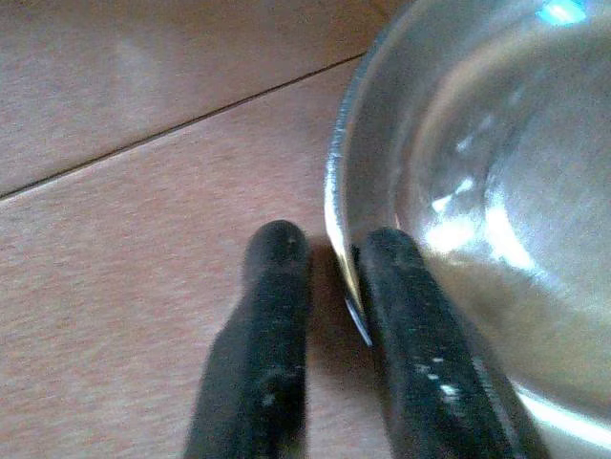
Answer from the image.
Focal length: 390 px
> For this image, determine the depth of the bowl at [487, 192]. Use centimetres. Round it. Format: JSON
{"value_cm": 12}
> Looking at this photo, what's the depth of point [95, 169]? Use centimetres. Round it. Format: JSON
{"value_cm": 11}
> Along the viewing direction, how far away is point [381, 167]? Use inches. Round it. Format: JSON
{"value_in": 5}
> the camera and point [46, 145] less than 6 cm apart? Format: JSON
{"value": false}
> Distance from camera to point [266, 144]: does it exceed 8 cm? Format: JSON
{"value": true}
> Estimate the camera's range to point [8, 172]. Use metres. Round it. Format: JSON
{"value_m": 0.10}
